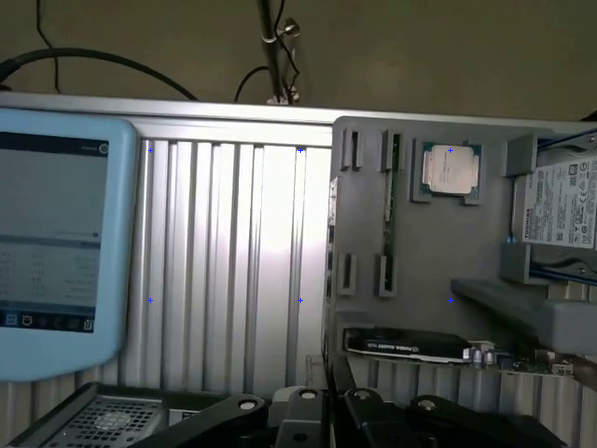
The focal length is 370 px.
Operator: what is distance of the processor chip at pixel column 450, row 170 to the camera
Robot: Around 324mm.
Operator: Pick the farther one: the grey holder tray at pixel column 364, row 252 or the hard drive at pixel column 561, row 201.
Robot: The grey holder tray.
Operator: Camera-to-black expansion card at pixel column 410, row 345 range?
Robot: Around 268mm.
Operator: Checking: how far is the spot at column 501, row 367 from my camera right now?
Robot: Around 260mm.
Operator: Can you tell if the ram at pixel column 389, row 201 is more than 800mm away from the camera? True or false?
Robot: False.
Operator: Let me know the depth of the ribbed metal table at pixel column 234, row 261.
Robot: Around 345mm.
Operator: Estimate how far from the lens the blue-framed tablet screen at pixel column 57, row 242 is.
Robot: Around 310mm.
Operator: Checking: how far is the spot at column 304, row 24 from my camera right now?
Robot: Around 1188mm.
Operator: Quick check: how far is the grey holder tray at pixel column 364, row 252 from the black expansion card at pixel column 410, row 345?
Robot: Around 97mm.
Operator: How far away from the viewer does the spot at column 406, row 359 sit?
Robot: Around 267mm.
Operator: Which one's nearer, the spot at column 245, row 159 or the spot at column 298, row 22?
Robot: The spot at column 245, row 159.
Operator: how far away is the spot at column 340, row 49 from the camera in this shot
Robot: Around 1192mm.
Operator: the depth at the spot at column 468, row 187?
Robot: Around 325mm.
